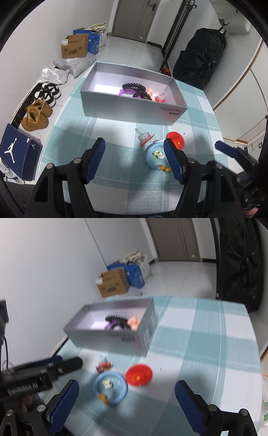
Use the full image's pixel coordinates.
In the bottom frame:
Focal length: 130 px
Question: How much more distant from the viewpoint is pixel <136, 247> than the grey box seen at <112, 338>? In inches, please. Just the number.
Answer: 61.2

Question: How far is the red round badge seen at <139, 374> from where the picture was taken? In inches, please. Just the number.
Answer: 7.1

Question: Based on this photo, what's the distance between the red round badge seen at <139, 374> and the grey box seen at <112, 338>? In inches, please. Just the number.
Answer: 2.9

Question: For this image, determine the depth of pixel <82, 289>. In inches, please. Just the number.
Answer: 43.4

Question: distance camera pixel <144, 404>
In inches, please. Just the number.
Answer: 5.8

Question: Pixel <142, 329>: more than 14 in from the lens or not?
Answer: no

